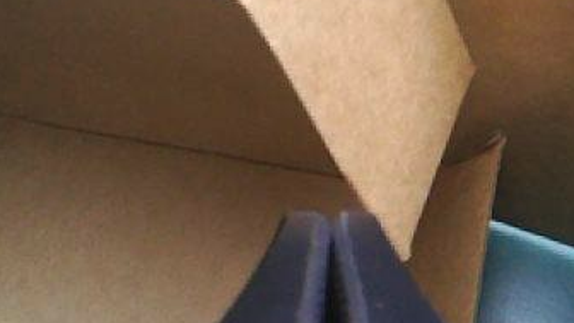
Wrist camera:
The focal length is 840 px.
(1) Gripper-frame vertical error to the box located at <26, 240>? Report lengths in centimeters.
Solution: 12 cm down
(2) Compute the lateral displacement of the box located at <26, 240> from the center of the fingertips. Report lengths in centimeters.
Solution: 12 cm left
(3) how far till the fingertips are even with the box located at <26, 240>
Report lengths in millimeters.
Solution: roughly 197 mm
